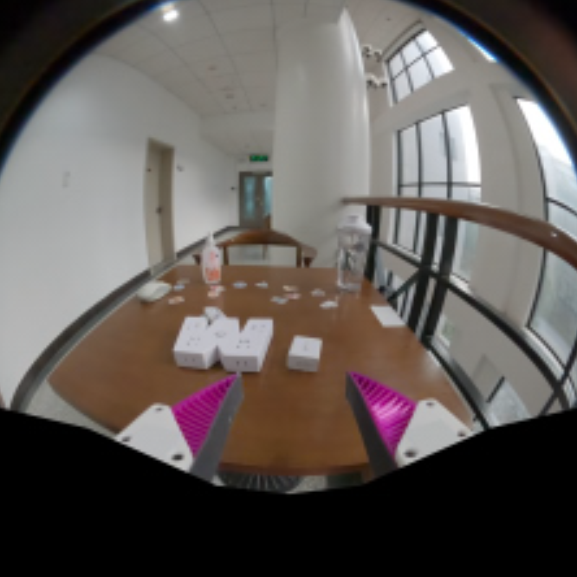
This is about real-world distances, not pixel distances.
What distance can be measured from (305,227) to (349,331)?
1.31m

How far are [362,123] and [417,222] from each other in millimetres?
4260

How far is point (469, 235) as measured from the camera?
2.95m

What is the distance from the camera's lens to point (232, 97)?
2972 mm

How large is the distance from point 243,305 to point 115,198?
2.54m

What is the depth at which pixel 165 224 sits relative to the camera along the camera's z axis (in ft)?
10.88

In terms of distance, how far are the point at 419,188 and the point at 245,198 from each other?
5176 mm

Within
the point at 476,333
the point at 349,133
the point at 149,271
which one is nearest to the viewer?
the point at 349,133

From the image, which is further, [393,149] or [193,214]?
[393,149]

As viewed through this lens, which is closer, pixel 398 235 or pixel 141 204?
pixel 141 204

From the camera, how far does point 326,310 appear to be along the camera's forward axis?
19.96 inches

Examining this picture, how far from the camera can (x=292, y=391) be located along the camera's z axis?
281mm

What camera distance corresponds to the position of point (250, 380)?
0.970 ft

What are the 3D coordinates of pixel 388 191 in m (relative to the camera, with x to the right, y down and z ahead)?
(2.873, -2.800, 5.658)

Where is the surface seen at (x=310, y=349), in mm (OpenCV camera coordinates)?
(33, 90, 328)

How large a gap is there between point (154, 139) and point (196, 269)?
3.09m

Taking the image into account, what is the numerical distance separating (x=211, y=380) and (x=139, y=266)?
298.2 centimetres

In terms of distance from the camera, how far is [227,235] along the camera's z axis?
5.94 metres

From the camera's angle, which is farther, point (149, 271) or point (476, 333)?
point (149, 271)

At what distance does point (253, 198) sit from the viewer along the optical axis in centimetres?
679.2

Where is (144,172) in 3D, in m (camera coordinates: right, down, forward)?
(-1.978, -1.583, 2.330)

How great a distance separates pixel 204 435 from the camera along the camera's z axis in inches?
3.22

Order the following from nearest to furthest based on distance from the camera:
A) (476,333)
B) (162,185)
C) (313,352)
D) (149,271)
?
(313,352) → (476,333) → (149,271) → (162,185)
